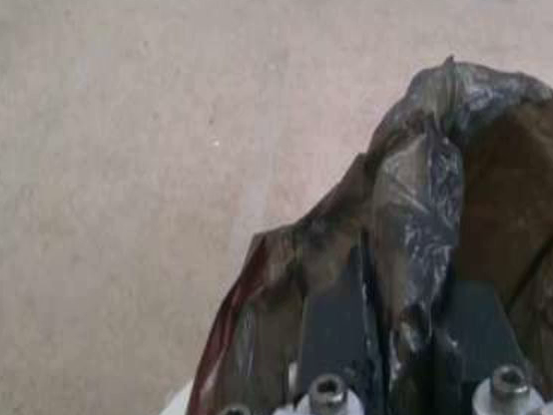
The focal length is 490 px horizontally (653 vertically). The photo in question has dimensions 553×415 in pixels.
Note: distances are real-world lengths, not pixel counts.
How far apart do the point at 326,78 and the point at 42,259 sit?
602 millimetres

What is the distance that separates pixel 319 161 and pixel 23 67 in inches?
24.14

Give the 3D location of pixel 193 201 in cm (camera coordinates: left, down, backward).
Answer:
(13.4, -0.6, -84.4)

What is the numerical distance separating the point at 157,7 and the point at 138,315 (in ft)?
2.29

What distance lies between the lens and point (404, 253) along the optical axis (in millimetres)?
123

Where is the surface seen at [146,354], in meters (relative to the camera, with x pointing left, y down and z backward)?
(0.170, 0.147, -0.668)

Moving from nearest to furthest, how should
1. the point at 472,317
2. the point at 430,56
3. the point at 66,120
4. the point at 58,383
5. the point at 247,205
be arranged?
the point at 472,317
the point at 58,383
the point at 247,205
the point at 66,120
the point at 430,56

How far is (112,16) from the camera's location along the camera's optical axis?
1197 mm

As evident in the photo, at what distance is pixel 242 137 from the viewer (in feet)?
3.10

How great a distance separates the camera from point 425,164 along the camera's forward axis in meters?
0.14

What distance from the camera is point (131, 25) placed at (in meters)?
1.18

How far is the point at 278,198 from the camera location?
849mm

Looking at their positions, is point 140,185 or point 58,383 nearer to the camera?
point 58,383

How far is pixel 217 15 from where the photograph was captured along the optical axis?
3.989ft

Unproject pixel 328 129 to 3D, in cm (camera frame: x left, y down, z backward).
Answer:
(-10.4, -11.3, -96.2)

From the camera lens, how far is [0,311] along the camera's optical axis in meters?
0.71

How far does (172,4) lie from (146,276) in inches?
25.99

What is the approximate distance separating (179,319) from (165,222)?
0.15 metres

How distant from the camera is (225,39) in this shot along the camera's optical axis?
115.0 cm

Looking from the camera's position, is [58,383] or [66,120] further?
[66,120]

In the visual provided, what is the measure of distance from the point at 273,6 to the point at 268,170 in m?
0.48

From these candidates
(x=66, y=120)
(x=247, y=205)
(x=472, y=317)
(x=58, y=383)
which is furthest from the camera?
(x=66, y=120)

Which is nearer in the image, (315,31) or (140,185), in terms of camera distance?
(140,185)
